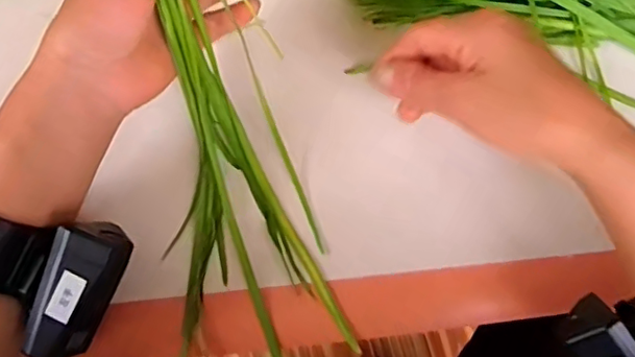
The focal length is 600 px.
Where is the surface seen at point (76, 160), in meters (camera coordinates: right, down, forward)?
(-0.126, -0.010, 0.322)

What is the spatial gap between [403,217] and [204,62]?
0.488 feet

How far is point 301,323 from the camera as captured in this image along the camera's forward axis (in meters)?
0.346

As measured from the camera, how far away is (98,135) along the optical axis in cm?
32.7

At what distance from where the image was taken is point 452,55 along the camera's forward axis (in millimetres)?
308

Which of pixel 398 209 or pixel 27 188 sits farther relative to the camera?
pixel 398 209

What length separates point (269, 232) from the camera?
0.360 meters

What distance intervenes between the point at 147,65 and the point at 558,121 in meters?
0.215

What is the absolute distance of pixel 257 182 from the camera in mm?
366

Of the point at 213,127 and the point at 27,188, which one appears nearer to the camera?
the point at 27,188

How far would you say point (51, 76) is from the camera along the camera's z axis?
1.005 feet

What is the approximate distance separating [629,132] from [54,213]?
282 millimetres

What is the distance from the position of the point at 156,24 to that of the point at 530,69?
0.653ft

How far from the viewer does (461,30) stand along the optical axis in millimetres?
303

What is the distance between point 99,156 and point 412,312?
0.650 feet

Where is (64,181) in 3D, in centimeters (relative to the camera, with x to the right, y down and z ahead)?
(-13.1, 0.1, 31.7)

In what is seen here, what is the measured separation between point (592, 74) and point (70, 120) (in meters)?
0.323

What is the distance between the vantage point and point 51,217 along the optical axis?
0.315 meters

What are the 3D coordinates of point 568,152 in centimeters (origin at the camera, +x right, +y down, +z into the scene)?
(11.7, -1.2, 27.4)

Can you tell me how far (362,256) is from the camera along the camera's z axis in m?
0.359
